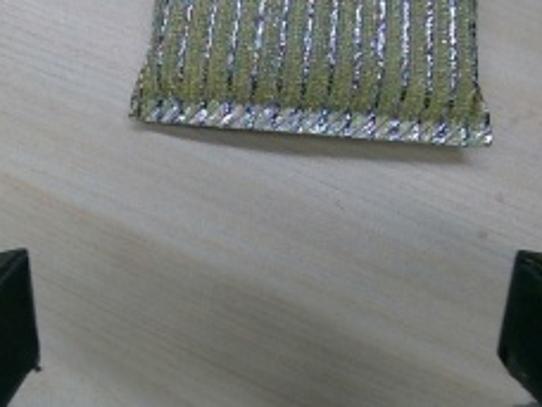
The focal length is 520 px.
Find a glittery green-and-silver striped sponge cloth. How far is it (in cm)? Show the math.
Location: (317, 41)
Edges: (150, 48), (474, 48)
Size in the image = 474 − 150 = 324 px
Physical size ≈ 9.1 cm
Depth = focal length × physical size ÷ size in the image = 520 × 9.1 ÷ 324 = 14.6 cm
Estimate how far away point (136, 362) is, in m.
0.137
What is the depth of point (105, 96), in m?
0.150
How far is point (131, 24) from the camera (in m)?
0.153
